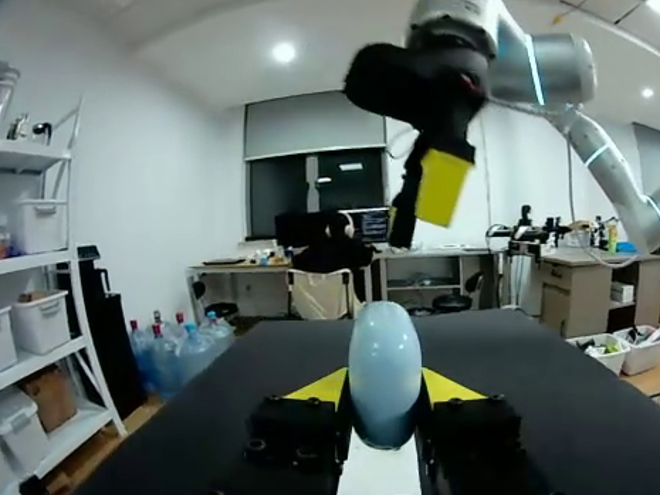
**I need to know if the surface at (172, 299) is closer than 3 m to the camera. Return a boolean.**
True

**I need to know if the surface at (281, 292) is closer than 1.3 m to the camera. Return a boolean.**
False

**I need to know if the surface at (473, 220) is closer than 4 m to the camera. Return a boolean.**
True

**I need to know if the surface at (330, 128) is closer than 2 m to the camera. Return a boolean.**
False

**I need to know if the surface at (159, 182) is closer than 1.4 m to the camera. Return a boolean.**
False

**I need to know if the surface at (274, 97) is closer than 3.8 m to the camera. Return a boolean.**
True

